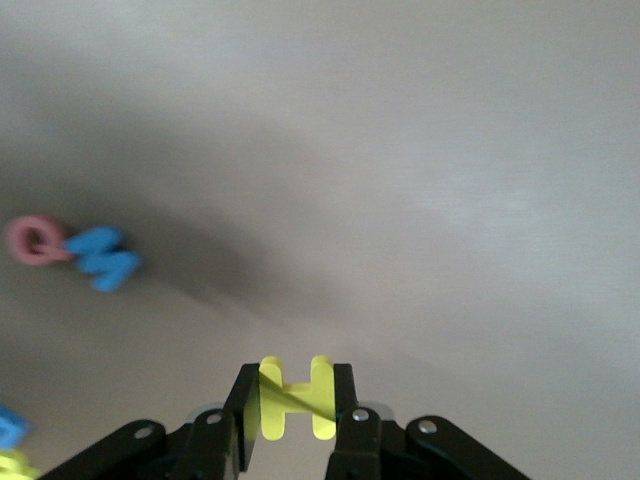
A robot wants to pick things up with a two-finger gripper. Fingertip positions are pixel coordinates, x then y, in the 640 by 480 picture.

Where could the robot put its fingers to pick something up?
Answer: [[15, 256], [148, 245]]

